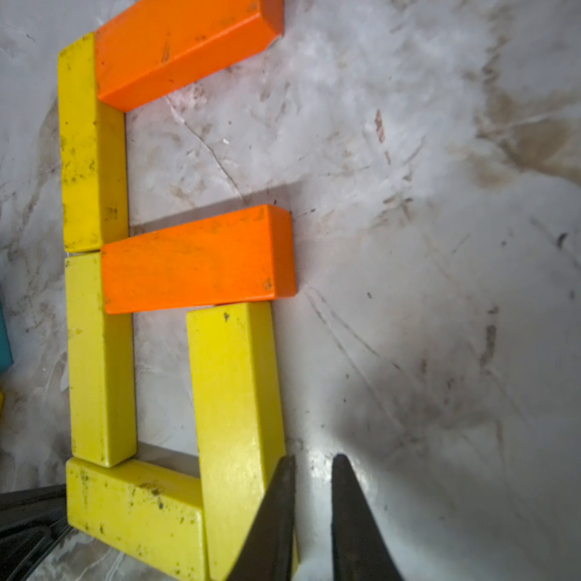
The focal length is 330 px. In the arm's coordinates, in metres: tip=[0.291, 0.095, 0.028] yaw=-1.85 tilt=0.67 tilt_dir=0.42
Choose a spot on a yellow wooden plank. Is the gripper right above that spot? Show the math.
Yellow wooden plank: at (102, 398)
Where the gripper would land: (336, 453)
Gap right in the picture ≈ -0.104 m
Gap up in the picture ≈ 0.008 m
Picture right, in the arm's axes = (cos(yaw), sin(yaw)) = (cos(-1.85), sin(-1.85)) = (-0.276, -0.961)
Picture up, in the arm's axes = (-sin(yaw), cos(yaw)) = (0.961, -0.276)
Move = gap right · picture right + gap up · picture up = -0.104 · (-0.276, -0.961) + 0.008 · (0.961, -0.276) = (0.036, 0.098) m
Goal = tip + move = (0.291, 0.095) + (0.036, 0.098) = (0.327, 0.193) m
Distance to move = √(0.036² + 0.098²) = 0.104 m
Lined up (within 0.02 m)? 0.104 ≥ 0.02, so no
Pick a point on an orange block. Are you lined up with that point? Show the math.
Orange block: at (163, 43)
Where the gripper would land: (336, 453)
Gap right in the picture ≈ -0.062 m
Gap up in the picture ≈ 0.138 m
Picture right, in the arm's axes = (cos(yaw), sin(yaw)) = (cos(-1.85), sin(-1.85)) = (-0.276, -0.961)
Picture up, in the arm's axes = (-sin(yaw), cos(yaw)) = (0.961, -0.276)
Move = gap right · picture right + gap up · picture up = -0.062 · (-0.276, -0.961) + 0.138 · (0.961, -0.276) = (0.150, 0.021) m
Goal = tip + move = (0.291, 0.095) + (0.150, 0.021) = (0.441, 0.116) m
Distance to move = √(0.150² + 0.021²) = 0.151 m
Lined up (within 0.02 m)? 0.151 ≥ 0.02, so no
